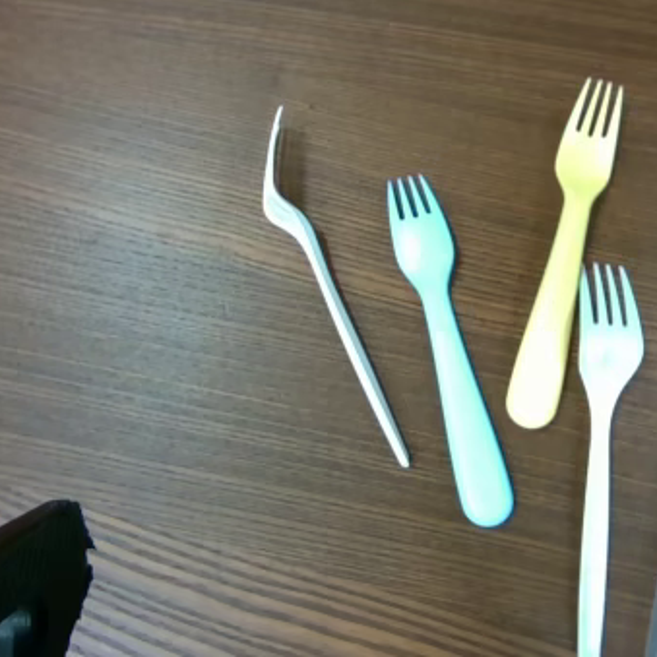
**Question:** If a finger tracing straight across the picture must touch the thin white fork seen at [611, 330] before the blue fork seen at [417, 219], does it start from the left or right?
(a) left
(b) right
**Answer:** (b) right

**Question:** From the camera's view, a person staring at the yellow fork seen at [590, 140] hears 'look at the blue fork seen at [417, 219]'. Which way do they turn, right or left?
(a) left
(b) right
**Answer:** (a) left

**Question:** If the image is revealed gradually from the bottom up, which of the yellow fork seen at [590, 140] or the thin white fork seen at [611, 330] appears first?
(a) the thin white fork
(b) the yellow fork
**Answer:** (a) the thin white fork

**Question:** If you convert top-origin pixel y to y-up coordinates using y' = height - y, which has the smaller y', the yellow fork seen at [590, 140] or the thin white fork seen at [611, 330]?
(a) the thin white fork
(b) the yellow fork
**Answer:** (a) the thin white fork

